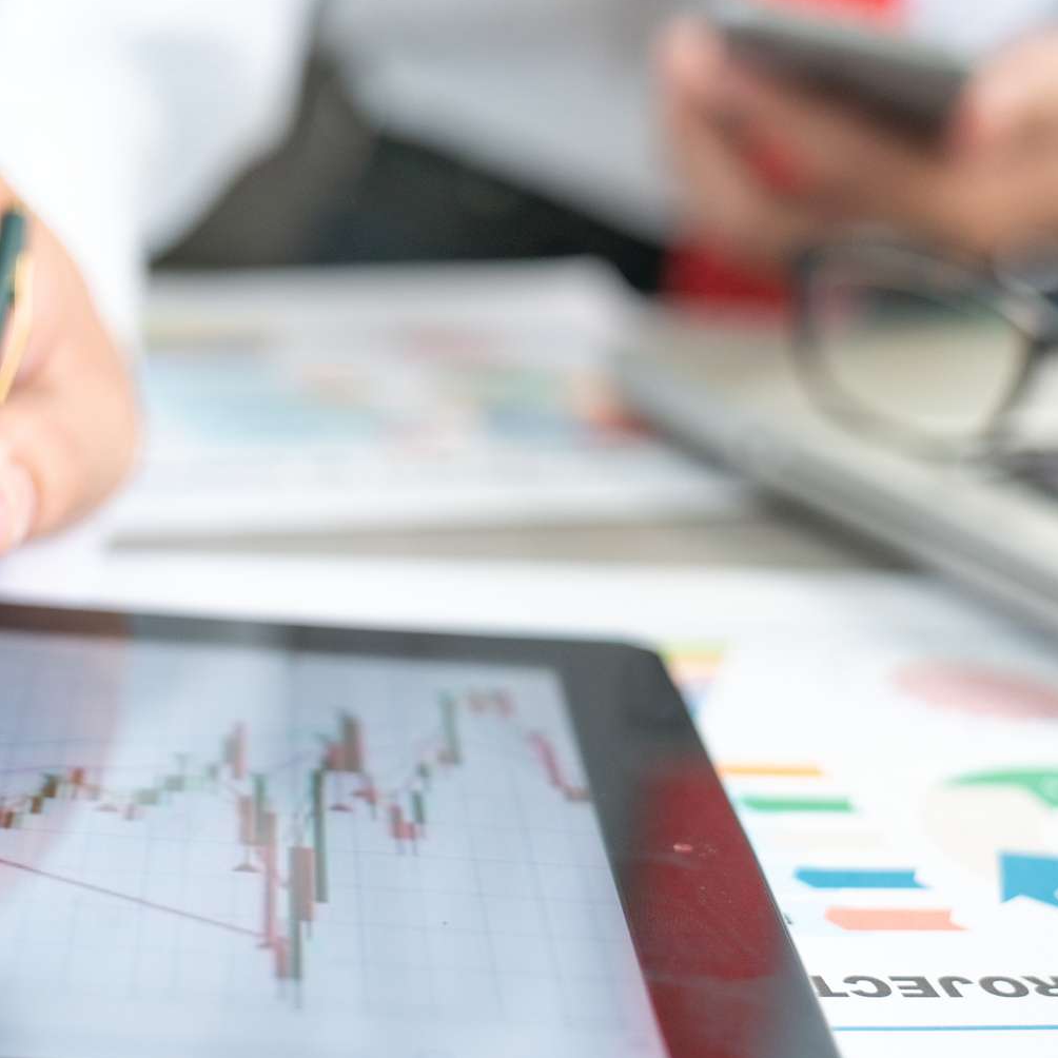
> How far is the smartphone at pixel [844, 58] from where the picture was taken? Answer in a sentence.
The depth at the smartphone at pixel [844, 58] is 20.5in.
